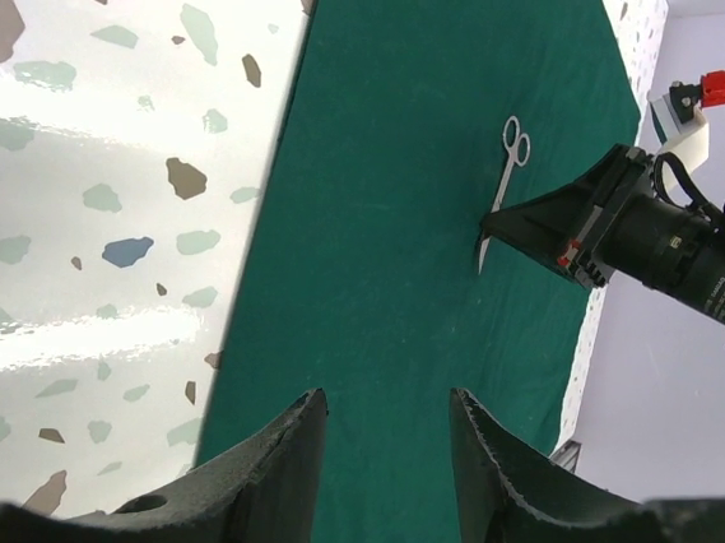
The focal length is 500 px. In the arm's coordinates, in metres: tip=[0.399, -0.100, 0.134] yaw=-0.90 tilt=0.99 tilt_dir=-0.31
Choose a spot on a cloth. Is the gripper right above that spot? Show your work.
Cloth: pixel (363, 302)
Where the gripper would land: (175, 304)
Error right in the image ~ 0.120 m
Error up in the image ~ -0.032 m
Image right, in the arm's axes = (cos(yaw), sin(yaw)) = (cos(-0.90), sin(-0.90)) = (0.622, -0.783)
Image up, in the arm's axes = (-sin(yaw), cos(yaw)) = (0.783, 0.622)
Move = error right * image right + error up * image up = 0.120 * (0.622, -0.783) + (-0.032) * (0.783, 0.622) = (0.050, -0.114) m
Target = tip + move = (0.399, -0.100) + (0.050, -0.114) = (0.449, -0.214) m
Length of the move = sqrt(0.050**2 + (-0.114)**2) = 0.124 m
Lined up (within 0.02 m)? 0.124 >= 0.02, so no
